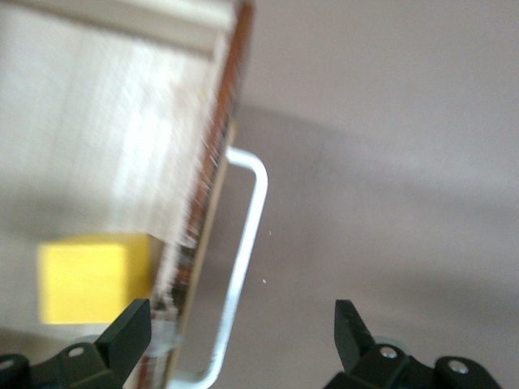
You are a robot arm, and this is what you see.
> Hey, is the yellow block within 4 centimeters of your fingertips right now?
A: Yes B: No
B
